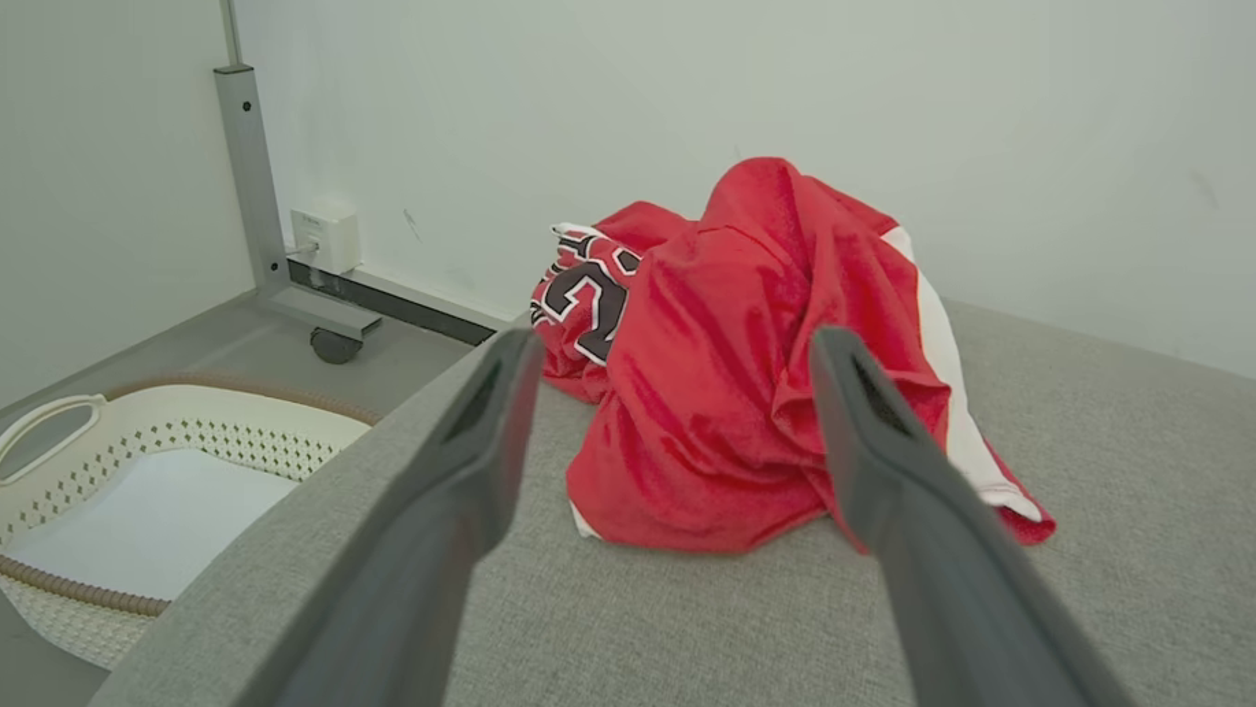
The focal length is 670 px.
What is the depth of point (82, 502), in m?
0.606
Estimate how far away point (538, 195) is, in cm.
84.2
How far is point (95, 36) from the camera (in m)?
0.664
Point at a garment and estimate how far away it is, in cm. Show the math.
Location: (680, 304)
Endpoints: (784, 161), (795, 525)
Apparent size = √((795 - 784)² + (525 - 161)²) = 364 px
Physical size ≈ 15.8 cm
Distance from the camera = focal length × physical size / apparent size = 670 × 15.8 / 364 = 29.1 cm
